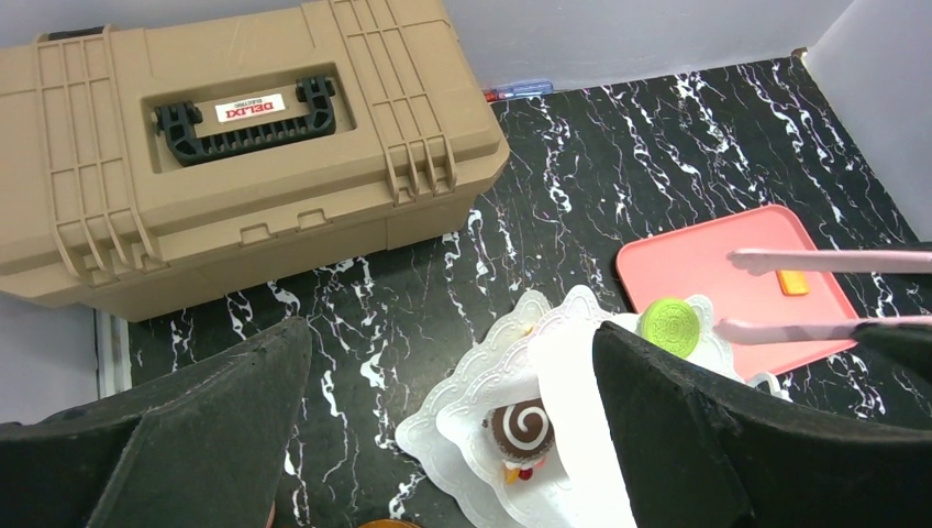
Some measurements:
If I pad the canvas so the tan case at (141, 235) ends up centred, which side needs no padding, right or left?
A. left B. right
B

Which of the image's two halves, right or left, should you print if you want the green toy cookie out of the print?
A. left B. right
A

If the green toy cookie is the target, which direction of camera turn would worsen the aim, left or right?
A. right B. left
B

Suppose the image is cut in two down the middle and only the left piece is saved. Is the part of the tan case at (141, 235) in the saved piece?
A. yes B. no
A

